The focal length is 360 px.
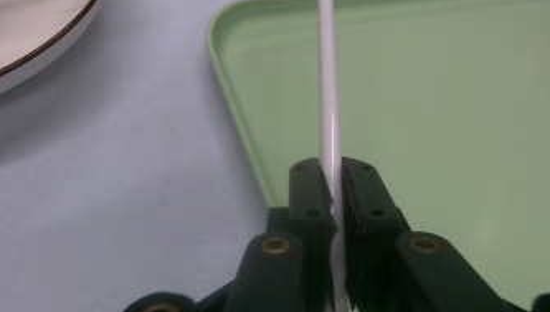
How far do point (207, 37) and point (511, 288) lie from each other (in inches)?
7.33

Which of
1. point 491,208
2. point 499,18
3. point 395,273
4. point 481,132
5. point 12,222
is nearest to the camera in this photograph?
point 395,273

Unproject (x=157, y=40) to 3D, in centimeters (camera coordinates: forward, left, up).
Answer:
(19.1, 6.0, 6.0)

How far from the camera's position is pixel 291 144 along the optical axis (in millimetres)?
171

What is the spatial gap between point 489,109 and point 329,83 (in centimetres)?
13.5

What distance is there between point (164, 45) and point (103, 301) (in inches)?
4.92

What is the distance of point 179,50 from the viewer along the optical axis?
19.1 cm

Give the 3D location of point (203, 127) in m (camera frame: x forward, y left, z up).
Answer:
(0.171, 0.033, 0.013)

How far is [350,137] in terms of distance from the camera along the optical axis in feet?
0.588

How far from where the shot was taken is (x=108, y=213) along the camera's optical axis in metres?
0.144

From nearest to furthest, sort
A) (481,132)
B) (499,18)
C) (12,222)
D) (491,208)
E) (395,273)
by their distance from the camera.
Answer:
(395,273) → (12,222) → (491,208) → (481,132) → (499,18)

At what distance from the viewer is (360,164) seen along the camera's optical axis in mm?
98

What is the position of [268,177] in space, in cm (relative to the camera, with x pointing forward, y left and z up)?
(16.0, 0.3, -1.0)

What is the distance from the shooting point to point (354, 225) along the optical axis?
0.255ft

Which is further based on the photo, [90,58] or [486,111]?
[486,111]

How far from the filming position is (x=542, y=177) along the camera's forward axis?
18.9cm

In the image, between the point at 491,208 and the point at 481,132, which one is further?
the point at 481,132

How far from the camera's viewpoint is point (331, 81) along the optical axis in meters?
0.126

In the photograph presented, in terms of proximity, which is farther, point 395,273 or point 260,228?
point 260,228

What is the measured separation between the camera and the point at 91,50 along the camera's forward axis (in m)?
0.180

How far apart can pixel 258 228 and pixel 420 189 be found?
0.082 meters

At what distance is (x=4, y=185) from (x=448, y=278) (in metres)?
0.158

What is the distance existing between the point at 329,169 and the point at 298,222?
0.029 m
